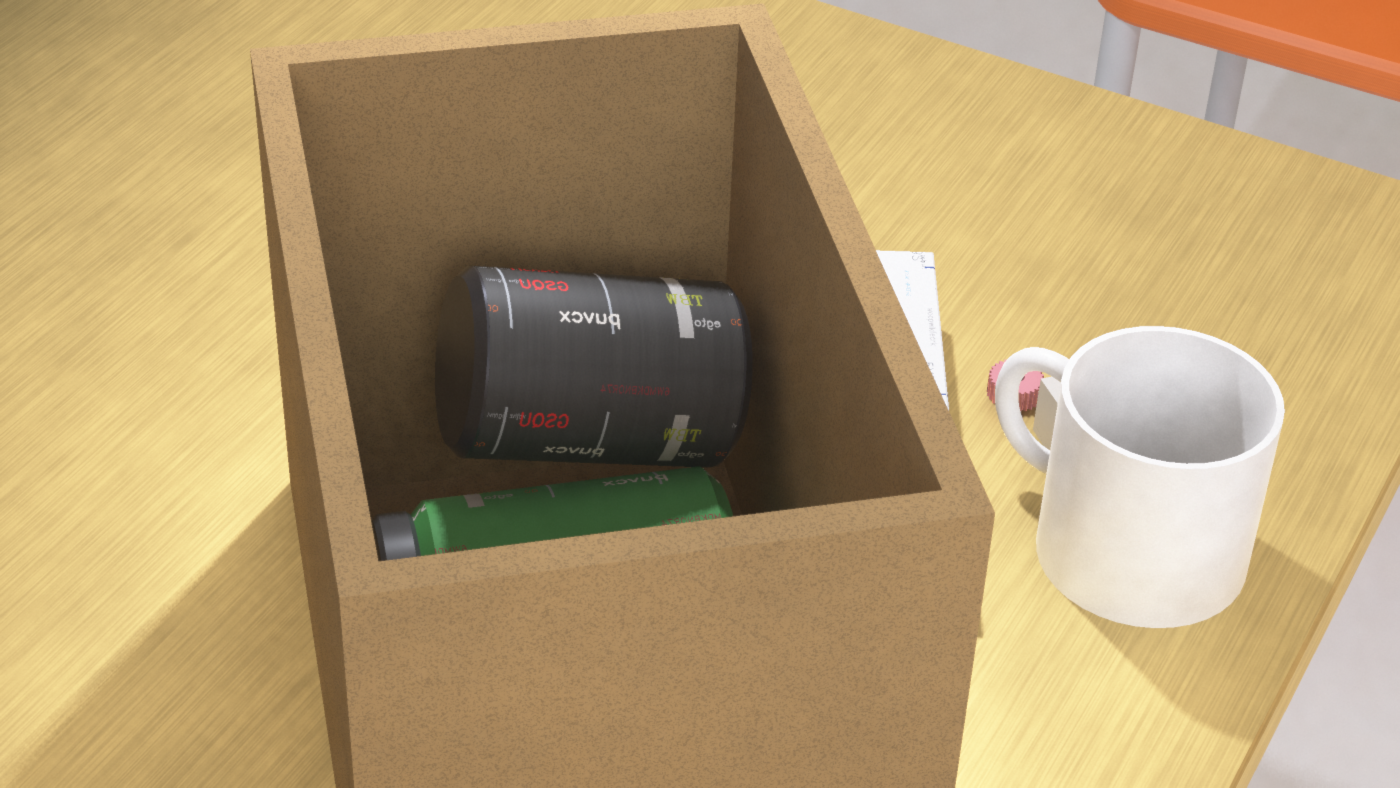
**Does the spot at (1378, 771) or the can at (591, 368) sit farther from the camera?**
the spot at (1378, 771)

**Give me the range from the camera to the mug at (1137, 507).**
about 1020 mm

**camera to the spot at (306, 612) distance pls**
about 1050 mm

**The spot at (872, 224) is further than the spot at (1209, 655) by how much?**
about 221 mm

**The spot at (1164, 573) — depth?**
about 1039 mm

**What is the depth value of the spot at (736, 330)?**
about 986 mm

